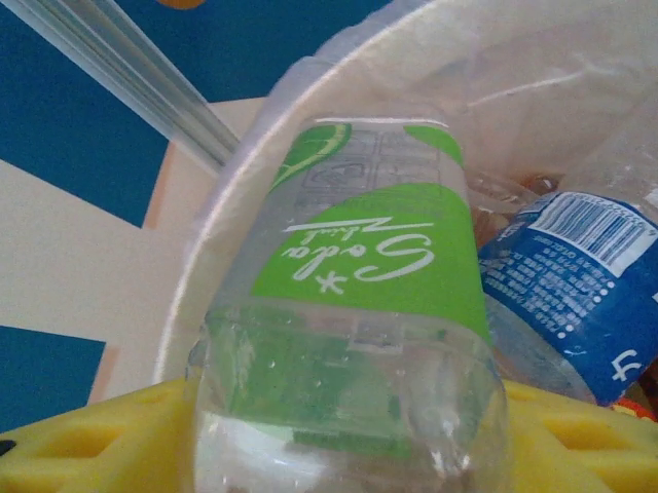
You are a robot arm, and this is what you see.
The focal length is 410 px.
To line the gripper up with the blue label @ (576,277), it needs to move 7 cm right.
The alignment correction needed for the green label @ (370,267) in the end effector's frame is 1 cm right and 3 cm up.
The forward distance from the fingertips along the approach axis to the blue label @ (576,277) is 3 cm.
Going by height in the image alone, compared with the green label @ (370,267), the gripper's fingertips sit lower.
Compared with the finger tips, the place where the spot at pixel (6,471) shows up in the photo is lower.
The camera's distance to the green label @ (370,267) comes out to 8 cm.
